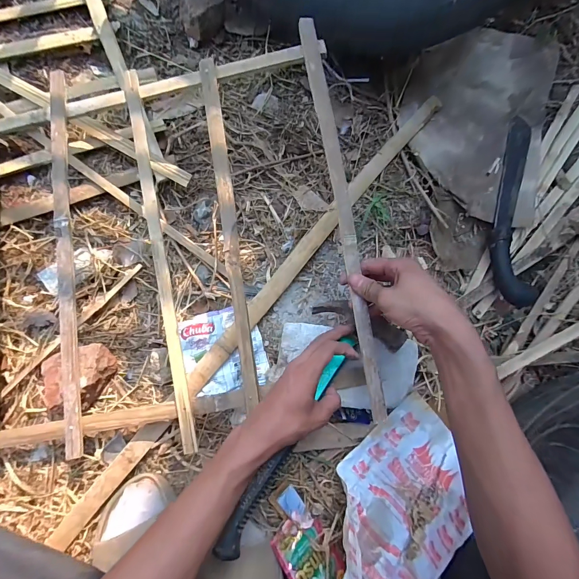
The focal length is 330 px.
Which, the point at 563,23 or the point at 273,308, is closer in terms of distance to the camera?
the point at 273,308

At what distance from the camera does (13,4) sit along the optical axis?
0.51m

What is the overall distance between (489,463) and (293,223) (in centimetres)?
39.3

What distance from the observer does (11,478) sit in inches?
16.57

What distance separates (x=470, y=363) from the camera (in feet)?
0.99

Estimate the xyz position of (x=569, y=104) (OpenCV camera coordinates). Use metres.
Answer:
(0.524, -0.347, 0.610)

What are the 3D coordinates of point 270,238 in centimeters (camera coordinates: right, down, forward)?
(-3.0, -8.1, 52.4)

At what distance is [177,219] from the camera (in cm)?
50.9

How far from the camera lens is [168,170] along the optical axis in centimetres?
48.2

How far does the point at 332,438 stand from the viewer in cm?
47.1

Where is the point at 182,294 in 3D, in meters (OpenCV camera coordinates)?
(-0.161, 0.008, 0.488)

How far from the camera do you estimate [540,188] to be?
587mm

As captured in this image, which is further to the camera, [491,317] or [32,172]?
[491,317]

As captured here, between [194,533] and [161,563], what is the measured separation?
0.03 meters

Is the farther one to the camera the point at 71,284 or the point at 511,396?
the point at 511,396

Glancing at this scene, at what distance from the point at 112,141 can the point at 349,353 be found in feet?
1.49

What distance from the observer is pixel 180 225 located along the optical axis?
0.51 metres

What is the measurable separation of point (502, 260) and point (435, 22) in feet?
1.25

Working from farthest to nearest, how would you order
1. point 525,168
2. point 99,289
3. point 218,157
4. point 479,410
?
1. point 525,168
2. point 99,289
3. point 218,157
4. point 479,410

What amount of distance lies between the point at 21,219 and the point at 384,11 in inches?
24.50

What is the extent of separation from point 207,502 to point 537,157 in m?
0.75

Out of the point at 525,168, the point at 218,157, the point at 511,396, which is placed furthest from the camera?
the point at 525,168

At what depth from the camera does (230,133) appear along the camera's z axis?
0.54m
